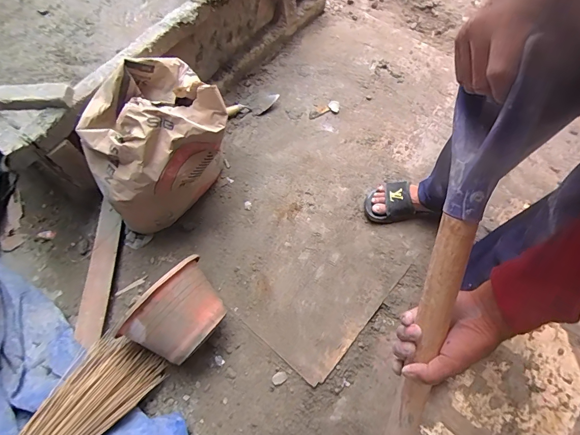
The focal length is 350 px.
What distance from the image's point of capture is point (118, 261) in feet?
3.161

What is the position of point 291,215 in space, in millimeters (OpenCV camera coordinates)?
(6, -8, 1026)

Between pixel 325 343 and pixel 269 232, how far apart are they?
1.094ft

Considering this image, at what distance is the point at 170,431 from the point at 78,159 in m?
0.661

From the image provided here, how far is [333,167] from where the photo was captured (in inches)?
42.18

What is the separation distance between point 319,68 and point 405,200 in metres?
0.596

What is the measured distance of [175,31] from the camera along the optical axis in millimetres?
879

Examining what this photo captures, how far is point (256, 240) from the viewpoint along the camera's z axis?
1000 mm

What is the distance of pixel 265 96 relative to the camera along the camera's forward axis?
115.9 centimetres

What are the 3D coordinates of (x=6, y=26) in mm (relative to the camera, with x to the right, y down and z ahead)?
(-912, -617, 1137)

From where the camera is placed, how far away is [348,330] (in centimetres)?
89.4

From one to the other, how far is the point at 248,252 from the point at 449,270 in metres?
0.679

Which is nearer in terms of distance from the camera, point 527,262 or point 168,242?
point 527,262

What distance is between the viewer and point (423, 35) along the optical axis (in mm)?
1249

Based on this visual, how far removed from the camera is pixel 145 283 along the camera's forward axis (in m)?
0.959

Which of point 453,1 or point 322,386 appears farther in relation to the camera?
point 453,1

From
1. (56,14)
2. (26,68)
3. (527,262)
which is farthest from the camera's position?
(56,14)

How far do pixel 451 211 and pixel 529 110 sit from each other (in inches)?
4.54

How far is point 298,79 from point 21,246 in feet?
3.251

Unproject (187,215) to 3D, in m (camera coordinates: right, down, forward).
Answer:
(-0.298, -0.008, 1.034)

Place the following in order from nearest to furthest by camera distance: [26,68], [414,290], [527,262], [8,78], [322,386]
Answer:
[527,262], [322,386], [414,290], [8,78], [26,68]

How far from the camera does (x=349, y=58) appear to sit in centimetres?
124.5

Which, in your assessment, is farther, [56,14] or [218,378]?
[56,14]
